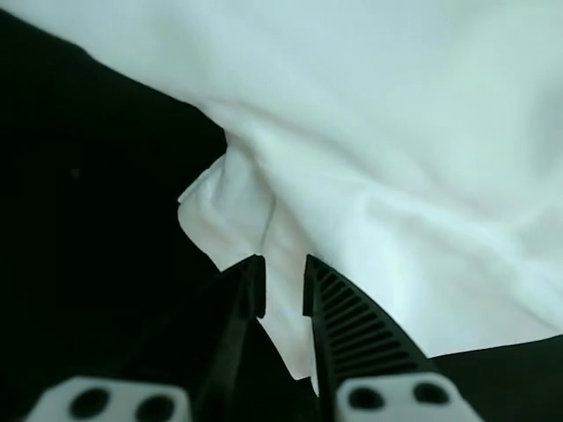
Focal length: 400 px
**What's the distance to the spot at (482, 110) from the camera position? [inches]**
About 5 inches

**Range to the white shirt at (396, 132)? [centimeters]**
About 12 centimeters

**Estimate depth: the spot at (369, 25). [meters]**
About 0.12 meters

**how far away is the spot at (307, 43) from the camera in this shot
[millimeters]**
About 118 millimeters

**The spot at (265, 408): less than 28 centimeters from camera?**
Yes

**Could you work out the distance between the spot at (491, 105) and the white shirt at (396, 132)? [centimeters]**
About 3 centimeters

